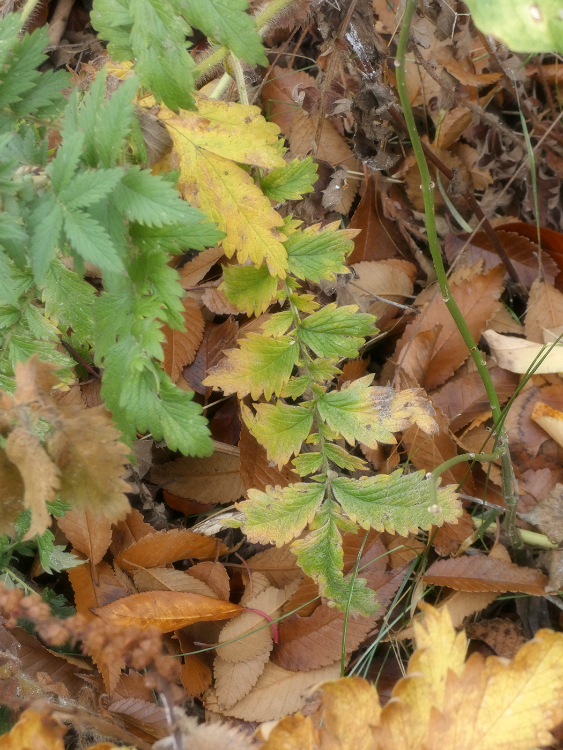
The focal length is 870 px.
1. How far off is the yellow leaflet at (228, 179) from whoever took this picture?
The depth is 0.293 m.
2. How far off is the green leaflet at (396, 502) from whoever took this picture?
The depth is 0.300 m.
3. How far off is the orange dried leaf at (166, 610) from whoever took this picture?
The depth is 0.322 m.
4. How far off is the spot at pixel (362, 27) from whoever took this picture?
The depth is 0.327 m.
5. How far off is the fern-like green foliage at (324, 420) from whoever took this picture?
The depth is 0.314 m.
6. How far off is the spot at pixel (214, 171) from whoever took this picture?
The depth is 0.292 m.
